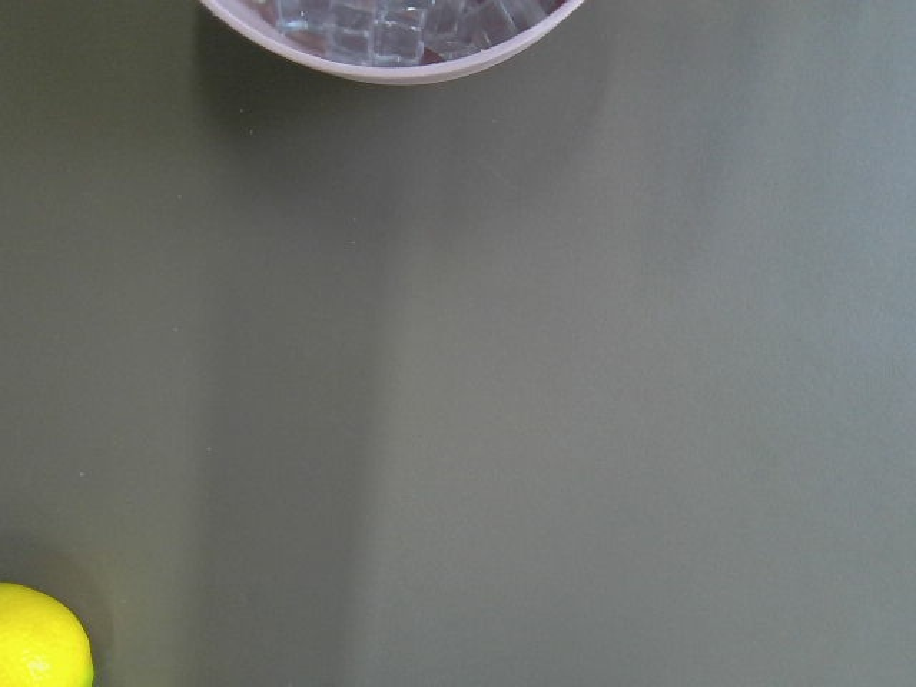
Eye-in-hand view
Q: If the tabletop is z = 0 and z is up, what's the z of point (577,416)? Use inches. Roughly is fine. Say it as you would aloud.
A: Zero inches
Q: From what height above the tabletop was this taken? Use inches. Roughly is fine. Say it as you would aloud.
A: Thirteen inches
